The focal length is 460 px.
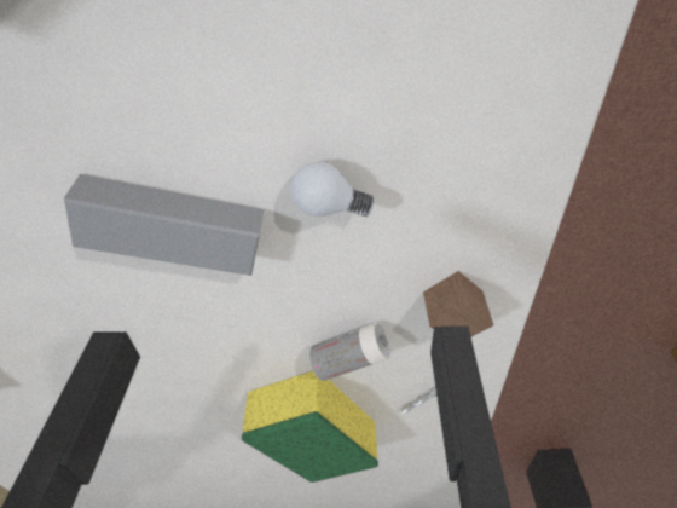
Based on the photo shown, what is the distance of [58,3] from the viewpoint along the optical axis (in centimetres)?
17.7

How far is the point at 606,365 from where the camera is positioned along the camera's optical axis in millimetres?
1992

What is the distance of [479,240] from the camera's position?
26.3cm

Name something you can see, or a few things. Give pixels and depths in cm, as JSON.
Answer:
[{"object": "cube", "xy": [457, 304], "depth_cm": 26.7}, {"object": "sponge", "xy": [310, 428], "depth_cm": 33.5}, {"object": "battery", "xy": [349, 352], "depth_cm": 30.3}, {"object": "block", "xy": [162, 225], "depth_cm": 22.4}, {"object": "bulb", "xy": [327, 192], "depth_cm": 21.0}]

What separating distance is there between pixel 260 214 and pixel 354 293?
0.284ft

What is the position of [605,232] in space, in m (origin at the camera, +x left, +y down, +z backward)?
(-0.852, -0.068, -1.446)

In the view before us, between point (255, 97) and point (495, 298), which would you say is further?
point (495, 298)

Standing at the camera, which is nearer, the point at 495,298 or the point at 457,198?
the point at 457,198

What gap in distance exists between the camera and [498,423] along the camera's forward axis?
2.360 metres

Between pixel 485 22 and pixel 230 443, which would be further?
pixel 230 443

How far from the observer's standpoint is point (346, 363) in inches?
12.01

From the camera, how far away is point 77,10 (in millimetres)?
179

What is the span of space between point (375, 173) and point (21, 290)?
22.9cm

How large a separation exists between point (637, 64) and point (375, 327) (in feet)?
3.759

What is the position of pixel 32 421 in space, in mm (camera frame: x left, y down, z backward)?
(263, 144, -403)

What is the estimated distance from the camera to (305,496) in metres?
0.545

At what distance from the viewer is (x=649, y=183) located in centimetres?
131.4

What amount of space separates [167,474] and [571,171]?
0.481 meters
